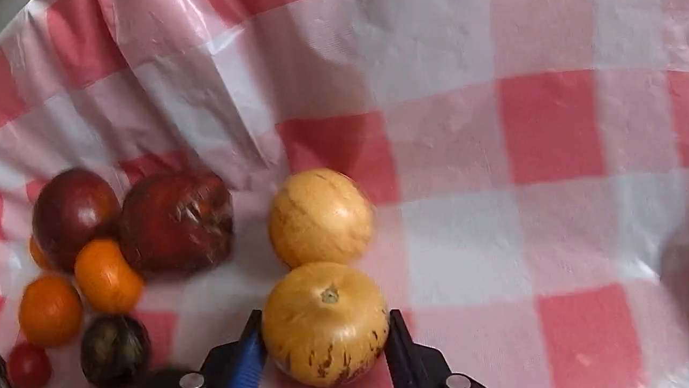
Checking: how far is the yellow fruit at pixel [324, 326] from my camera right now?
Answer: approx. 9.6 cm
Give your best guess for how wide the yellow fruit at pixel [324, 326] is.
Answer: approx. 4.1 cm
